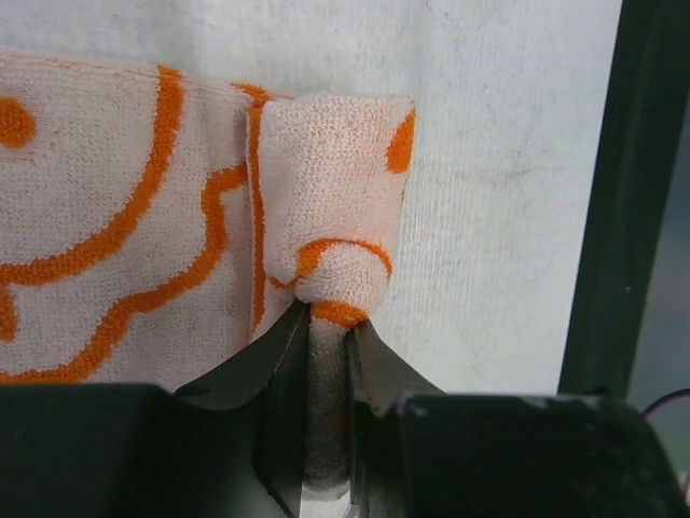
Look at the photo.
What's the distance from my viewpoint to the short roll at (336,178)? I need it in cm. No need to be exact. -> around 12 cm
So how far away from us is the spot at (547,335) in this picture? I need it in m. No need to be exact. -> around 0.29 m
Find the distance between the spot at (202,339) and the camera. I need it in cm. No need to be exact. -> around 15 cm
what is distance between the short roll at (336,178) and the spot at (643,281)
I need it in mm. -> around 369 mm
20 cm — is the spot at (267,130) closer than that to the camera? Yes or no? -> yes
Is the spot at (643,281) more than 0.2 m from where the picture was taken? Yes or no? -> yes
